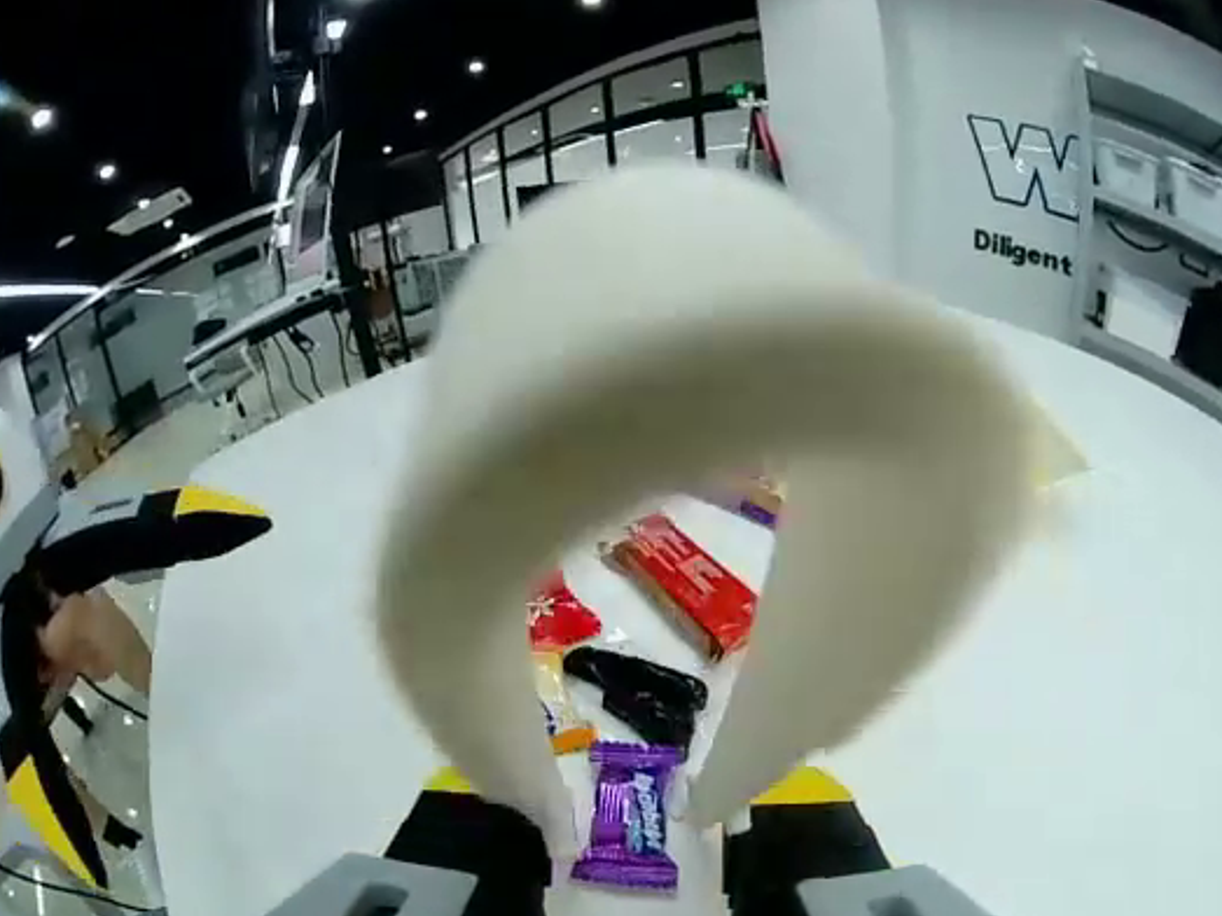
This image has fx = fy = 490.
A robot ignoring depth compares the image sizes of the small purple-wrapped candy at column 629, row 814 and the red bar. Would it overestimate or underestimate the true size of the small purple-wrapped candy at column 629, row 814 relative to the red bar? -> overestimate
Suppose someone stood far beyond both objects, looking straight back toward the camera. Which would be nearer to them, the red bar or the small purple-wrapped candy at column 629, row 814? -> the red bar
